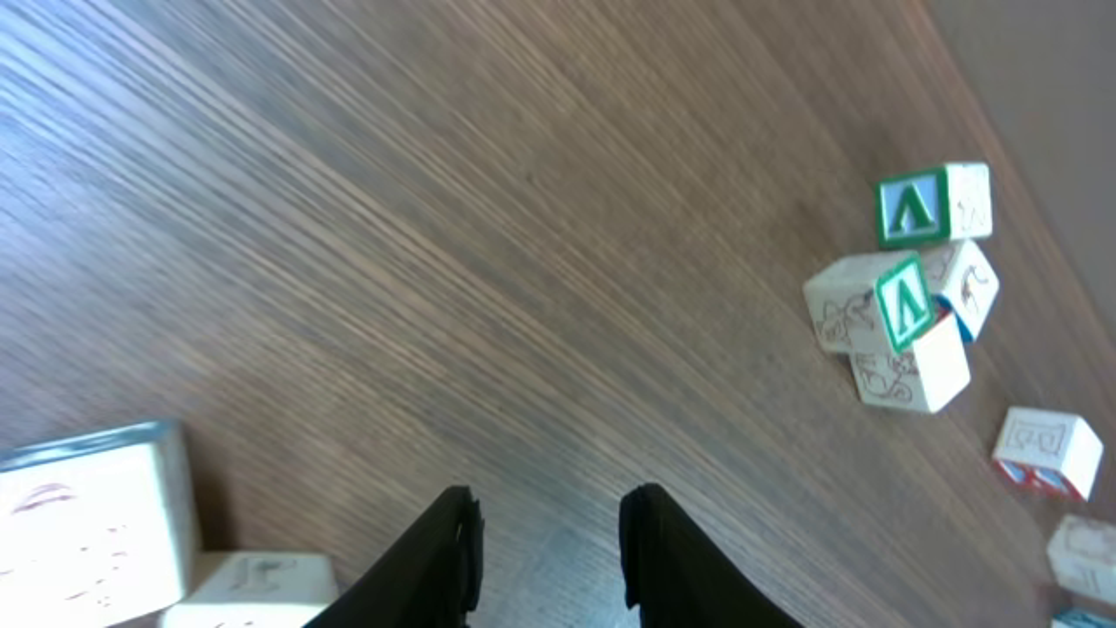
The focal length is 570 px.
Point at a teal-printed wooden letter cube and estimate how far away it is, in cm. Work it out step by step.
Position in the image: (932, 201)
Edges: (929, 170), (938, 241)
Size in the image = sqrt((938 - 929)**2 + (241 - 170)**2) = 72 px
Real size ~ 2.8 cm
Distance from the camera = focal length * real size / size in the image = 570 * 2.8 / 72 = 22.2 cm
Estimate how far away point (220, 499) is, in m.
0.130
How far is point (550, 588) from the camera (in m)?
0.168
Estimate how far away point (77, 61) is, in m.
0.119
